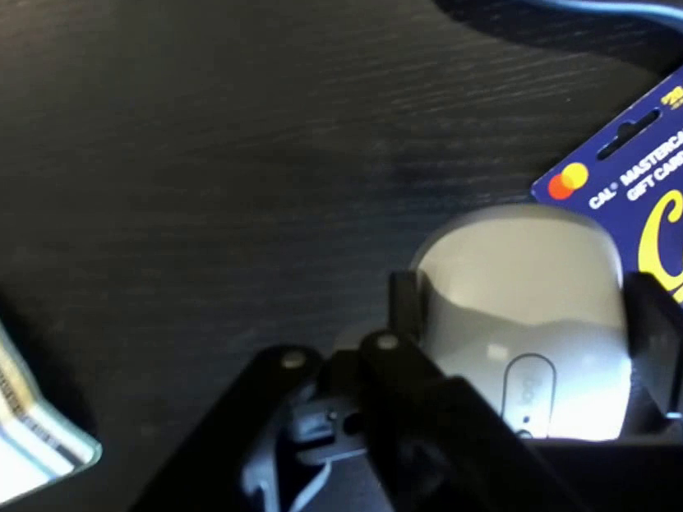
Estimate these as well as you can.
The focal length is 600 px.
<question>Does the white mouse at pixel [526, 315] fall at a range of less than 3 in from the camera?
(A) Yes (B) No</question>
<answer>B</answer>
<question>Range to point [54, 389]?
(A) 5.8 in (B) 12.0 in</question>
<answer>B</answer>
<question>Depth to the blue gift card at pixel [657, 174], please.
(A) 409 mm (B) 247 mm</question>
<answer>B</answer>
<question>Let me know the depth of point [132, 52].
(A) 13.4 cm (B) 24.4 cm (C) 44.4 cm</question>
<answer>B</answer>
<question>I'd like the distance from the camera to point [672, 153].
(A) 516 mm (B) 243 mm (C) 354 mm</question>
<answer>B</answer>
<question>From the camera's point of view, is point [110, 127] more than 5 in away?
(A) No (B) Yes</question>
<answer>B</answer>
